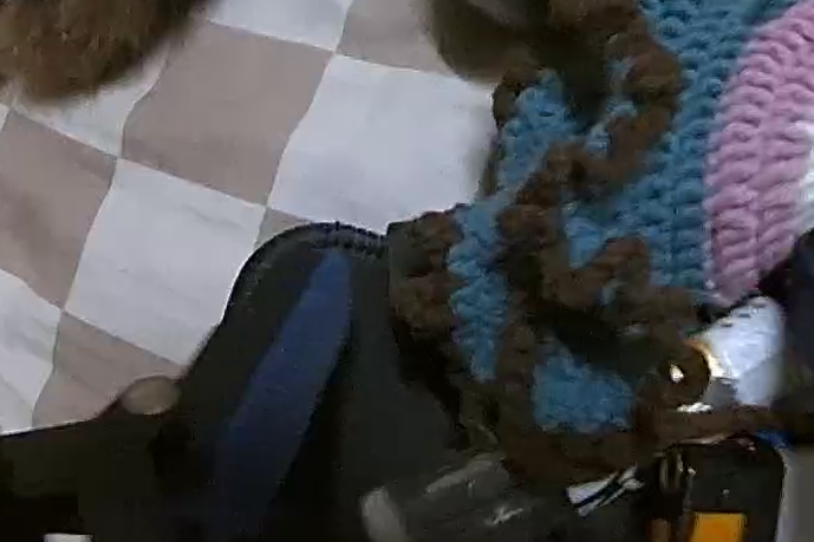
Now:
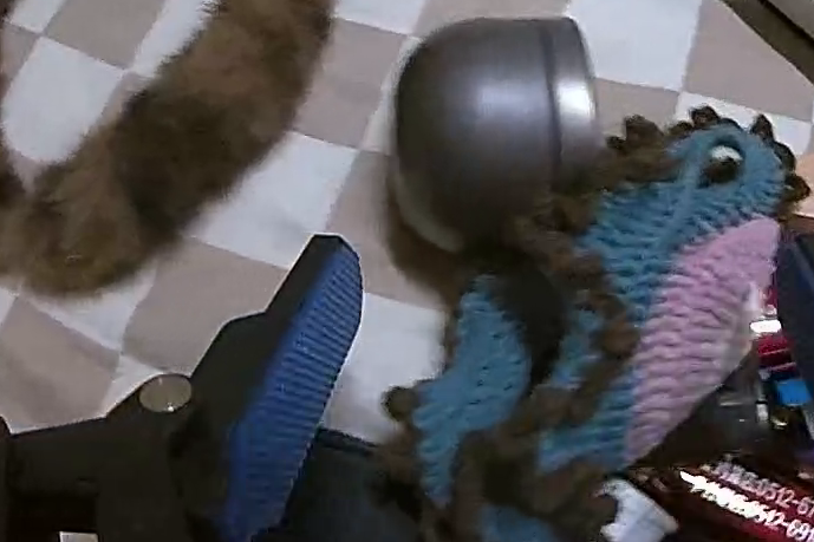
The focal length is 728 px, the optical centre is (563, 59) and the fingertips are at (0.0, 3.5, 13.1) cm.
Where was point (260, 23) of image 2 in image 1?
out of view
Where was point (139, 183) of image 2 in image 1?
out of view
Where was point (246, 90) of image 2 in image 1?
out of view
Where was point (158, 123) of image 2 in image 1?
out of view
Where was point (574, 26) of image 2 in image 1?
out of view
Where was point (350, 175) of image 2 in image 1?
out of view
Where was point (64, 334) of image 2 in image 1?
[59, 144]
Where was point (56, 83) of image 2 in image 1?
out of view
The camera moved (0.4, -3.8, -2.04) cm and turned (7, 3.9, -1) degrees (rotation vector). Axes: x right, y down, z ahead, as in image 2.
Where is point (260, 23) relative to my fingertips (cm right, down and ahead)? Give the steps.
In image 1: out of view, so can't triangulate
Depth by eye ≈ 16.9 cm
Right of the camera ≈ -7.5 cm
Down from the camera ≈ -0.9 cm
From the fingertips = (right, down, depth) - fingertips = (-7.5, -0.9, 16.9) - (0.0, 3.5, 13.1) = (-7.5, -4.4, 3.8) cm
Between the fingers? no
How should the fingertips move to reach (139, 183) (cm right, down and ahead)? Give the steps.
In image 1: out of view, so can't triangulate
Depth by eye ≈ 14.7 cm
Right of the camera ≈ -9.8 cm
Down from the camera ≈ 2.9 cm
From the fingertips = (right, down, depth) - fingertips = (-9.8, 2.9, 14.7) - (0.0, 3.5, 13.1) = (-9.8, -0.6, 1.6) cm
Between the fingers? no
